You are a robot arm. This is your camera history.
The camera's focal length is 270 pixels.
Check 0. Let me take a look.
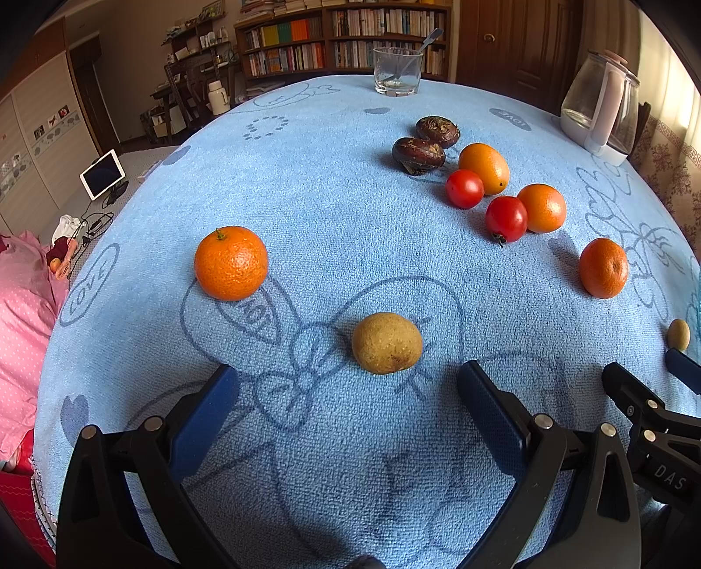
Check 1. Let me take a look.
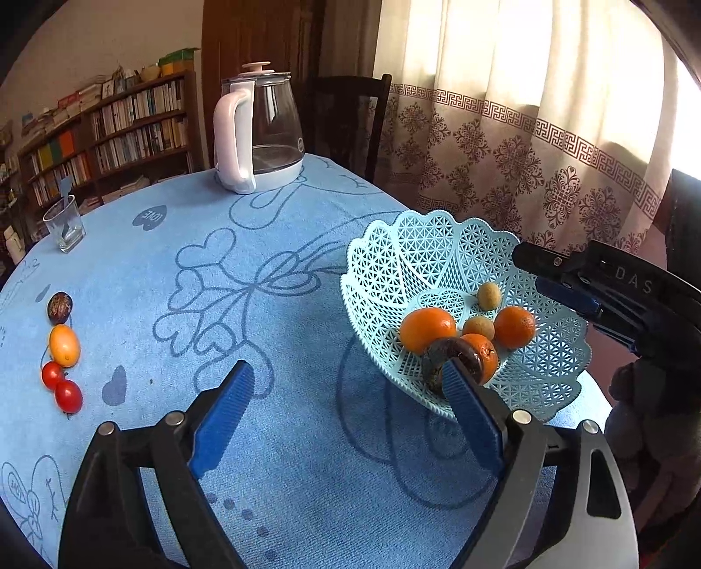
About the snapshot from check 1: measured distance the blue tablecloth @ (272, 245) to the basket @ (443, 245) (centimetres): 17.8
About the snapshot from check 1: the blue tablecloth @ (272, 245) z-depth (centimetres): 27.8
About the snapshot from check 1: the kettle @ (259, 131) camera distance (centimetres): 32.9
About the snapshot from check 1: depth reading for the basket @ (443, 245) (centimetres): 26.0
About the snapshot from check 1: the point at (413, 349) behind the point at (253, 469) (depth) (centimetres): 5.4
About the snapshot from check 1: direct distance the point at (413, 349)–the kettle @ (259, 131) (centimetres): 35.4
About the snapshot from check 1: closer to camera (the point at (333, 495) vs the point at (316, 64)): point at (333, 495)
